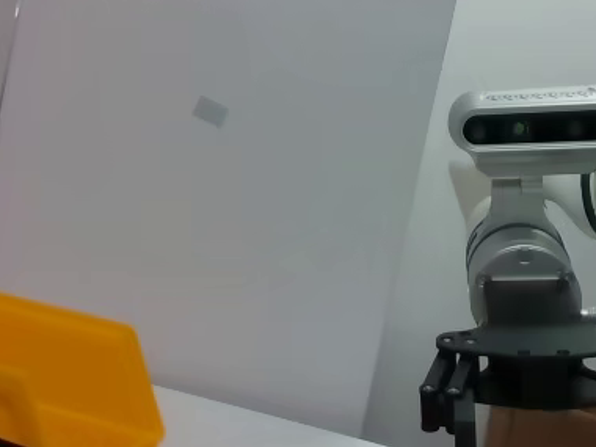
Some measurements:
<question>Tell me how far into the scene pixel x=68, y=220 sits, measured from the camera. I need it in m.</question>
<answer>Approx. 0.921 m.</answer>
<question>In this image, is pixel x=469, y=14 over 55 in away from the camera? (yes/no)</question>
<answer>Yes.</answer>
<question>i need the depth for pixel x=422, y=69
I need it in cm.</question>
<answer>Approx. 87.5 cm.</answer>
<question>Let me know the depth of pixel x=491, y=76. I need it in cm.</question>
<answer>Approx. 264.3 cm.</answer>
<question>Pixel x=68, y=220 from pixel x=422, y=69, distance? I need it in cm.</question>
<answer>Approx. 36.4 cm.</answer>
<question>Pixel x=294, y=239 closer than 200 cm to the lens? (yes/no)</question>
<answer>Yes.</answer>
